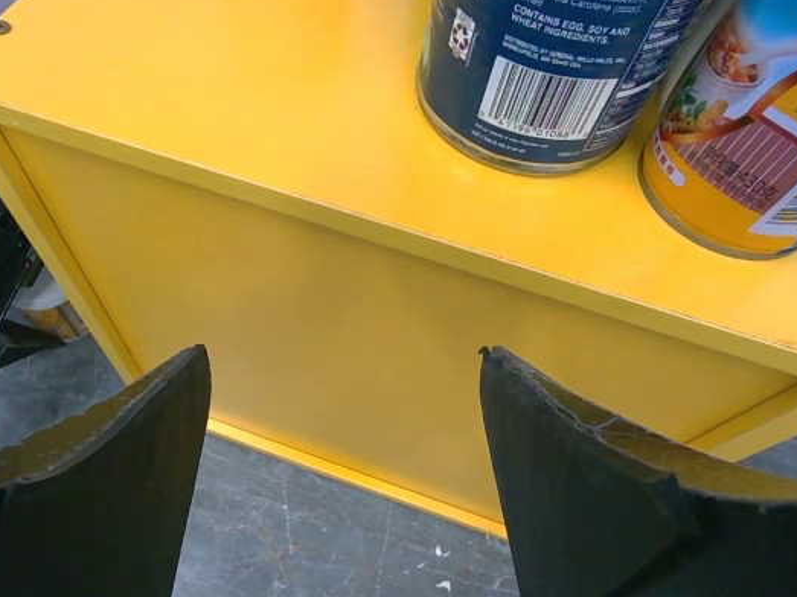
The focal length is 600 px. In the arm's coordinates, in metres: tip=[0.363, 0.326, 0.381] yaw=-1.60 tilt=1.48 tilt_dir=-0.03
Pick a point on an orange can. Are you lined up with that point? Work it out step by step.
Orange can: at (762, 128)
Spot straight below the gripper: (314, 582)
Gap right in the picture ~ 0.116 m
Gap up in the picture ~ 0.063 m
Picture right, in the arm's axes = (cos(yaw), sin(yaw)) = (cos(-1.60), sin(-1.60)) = (-0.029, -1.000)
Picture up, in the arm's axes = (-sin(yaw), cos(yaw)) = (1.000, -0.029)
Move = gap right * picture right + gap up * picture up = 0.116 * (-0.029, -1.000) + 0.063 * (1.000, -0.029) = (0.060, -0.118) m
Goal = tip + move = (0.363, 0.326) + (0.060, -0.118) = (0.423, 0.208) m
Distance to move = sqrt(0.060**2 + (-0.118)**2) = 0.132 m
Lined up (within 0.02 m)? 0.132 >= 0.02, so no
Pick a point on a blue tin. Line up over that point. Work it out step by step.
Blue tin: at (564, 37)
Spot straight below the gripper: (314, 582)
Gap right in the picture ~ 0.059 m
Gap up in the picture ~ 0.083 m
Picture right, in the arm's axes = (cos(yaw), sin(yaw)) = (cos(-1.60), sin(-1.60)) = (-0.029, -1.000)
Picture up, in the arm's axes = (-sin(yaw), cos(yaw)) = (1.000, -0.029)
Move = gap right * picture right + gap up * picture up = 0.059 * (-0.029, -1.000) + 0.083 * (1.000, -0.029) = (0.081, -0.061) m
Goal = tip + move = (0.363, 0.326) + (0.081, -0.061) = (0.444, 0.265) m
Distance to move = sqrt(0.081**2 + (-0.061)**2) = 0.101 m
Lined up before the move (within 0.02 m)? 0.101 >= 0.02, so no
